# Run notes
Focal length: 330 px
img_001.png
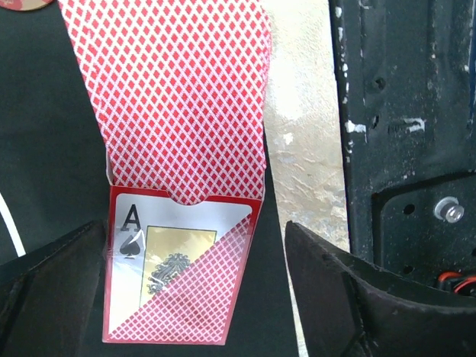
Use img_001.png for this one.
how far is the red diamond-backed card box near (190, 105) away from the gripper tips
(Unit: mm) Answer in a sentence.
Measured at the fingertips, my distance to the red diamond-backed card box near (190, 105) is 56 millimetres.
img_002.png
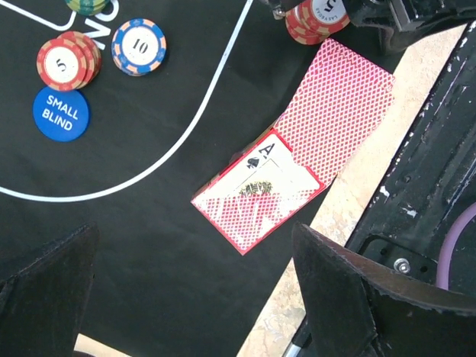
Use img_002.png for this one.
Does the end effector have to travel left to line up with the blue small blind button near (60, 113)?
yes
